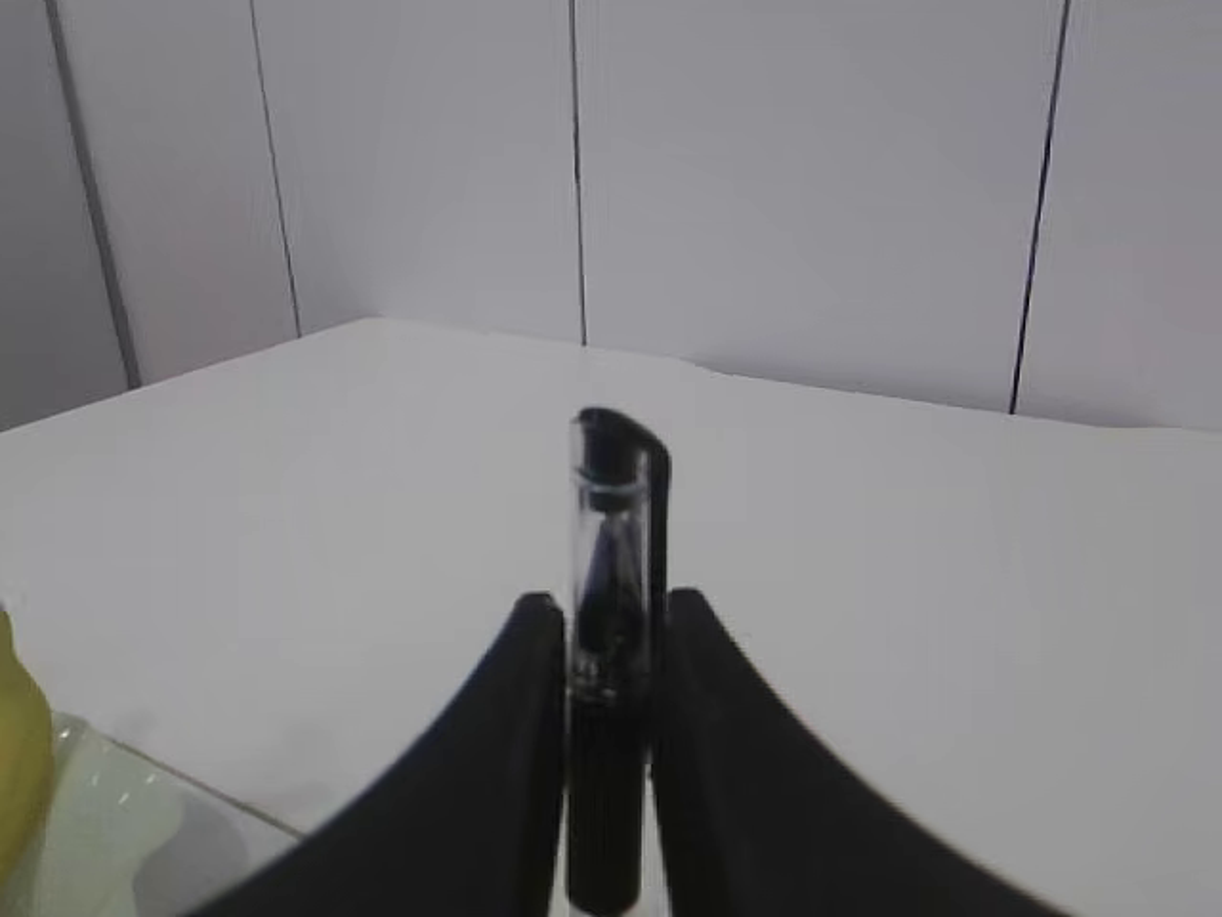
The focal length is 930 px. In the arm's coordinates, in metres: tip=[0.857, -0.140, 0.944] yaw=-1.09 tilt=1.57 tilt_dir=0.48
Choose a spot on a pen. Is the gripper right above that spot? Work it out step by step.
Pen: at (611, 633)
Spot straight below the gripper: (605, 618)
Offset right in the image ≈ 0.001 m
Offset up in the image ≈ -0.012 m
Image right, in the arm's axes = (cos(yaw), sin(yaw)) = (cos(-1.09), sin(-1.09)) = (0.462, -0.887)
Image up, in the arm's axes = (-sin(yaw), cos(yaw)) = (0.887, 0.462)
Move = offset right · image right + offset up · image up = 0.001 · (0.462, -0.887) + (-0.012) · (0.887, 0.462) = (-0.010, -0.006) m
Target = tip + move = (0.857, -0.140) + (-0.010, -0.006) = (0.847, -0.146) m
Distance to move = √((-0.010)² + (-0.006)²) = 0.012 m
Lined up (within 0.02 m)? 0.012 < 0.02, so yes
